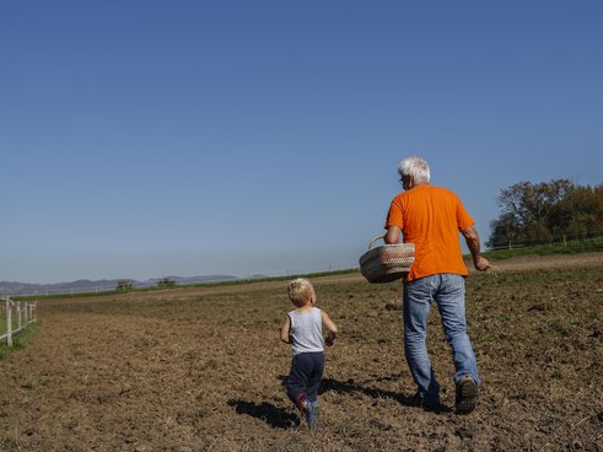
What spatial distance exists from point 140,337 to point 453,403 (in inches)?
389

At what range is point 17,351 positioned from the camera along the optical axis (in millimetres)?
12946

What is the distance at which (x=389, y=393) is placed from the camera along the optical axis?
6.56 metres

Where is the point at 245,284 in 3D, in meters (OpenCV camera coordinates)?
(-5.66, 5.84, 64.52)

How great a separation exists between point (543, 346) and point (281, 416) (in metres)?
4.13

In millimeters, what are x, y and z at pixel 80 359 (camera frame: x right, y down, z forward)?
(-3791, 2288, 10903)

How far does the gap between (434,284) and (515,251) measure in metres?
45.9

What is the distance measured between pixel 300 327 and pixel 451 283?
53.0 inches

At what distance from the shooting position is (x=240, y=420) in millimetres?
5810

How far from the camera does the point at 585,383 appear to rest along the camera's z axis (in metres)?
6.37

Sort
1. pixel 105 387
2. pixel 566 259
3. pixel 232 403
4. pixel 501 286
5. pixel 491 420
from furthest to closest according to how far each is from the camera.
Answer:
pixel 566 259
pixel 501 286
pixel 105 387
pixel 232 403
pixel 491 420

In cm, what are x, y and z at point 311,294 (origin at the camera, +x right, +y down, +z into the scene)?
(8, 59, 564)

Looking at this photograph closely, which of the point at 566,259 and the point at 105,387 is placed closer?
the point at 105,387

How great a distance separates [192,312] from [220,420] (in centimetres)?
1844

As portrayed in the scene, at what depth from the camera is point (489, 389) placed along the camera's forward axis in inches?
250

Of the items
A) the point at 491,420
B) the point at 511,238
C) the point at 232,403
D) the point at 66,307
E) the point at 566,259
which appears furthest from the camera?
the point at 511,238

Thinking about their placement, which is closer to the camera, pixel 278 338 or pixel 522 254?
pixel 278 338

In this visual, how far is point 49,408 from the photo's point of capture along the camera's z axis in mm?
6752

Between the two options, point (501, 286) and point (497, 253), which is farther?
point (497, 253)

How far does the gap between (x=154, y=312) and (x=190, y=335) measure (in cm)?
1364

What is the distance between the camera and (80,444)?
5.27 m

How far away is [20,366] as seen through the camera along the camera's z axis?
10414 mm

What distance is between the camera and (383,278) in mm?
5782
